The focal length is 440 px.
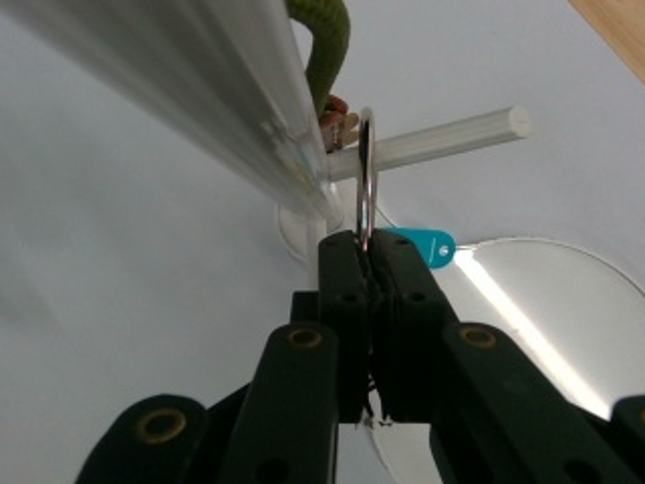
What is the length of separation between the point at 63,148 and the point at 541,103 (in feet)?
0.949

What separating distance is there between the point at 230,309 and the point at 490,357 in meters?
0.213

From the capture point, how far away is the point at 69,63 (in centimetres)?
27.5

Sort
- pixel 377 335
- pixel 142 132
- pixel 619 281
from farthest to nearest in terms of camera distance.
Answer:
pixel 142 132
pixel 619 281
pixel 377 335

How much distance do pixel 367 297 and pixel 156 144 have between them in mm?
223

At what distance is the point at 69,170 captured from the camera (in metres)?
0.273

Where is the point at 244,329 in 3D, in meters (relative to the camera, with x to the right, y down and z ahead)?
(-0.046, 0.052, 0.261)

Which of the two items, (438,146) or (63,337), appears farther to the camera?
(63,337)

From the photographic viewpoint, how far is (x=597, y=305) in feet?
0.778

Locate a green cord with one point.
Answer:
(327, 39)

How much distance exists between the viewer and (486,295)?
0.791 ft

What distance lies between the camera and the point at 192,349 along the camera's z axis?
0.263m

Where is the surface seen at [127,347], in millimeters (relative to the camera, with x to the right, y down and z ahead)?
(-118, 64, 267)

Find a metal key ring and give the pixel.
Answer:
[363,182]

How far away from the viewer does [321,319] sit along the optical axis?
80 mm

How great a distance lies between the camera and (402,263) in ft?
0.313

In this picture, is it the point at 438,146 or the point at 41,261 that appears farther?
the point at 41,261

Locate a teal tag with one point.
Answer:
[424, 245]

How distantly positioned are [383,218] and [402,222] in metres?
0.011

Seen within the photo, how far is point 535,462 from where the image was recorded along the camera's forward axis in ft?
0.151

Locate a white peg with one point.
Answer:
(444, 140)
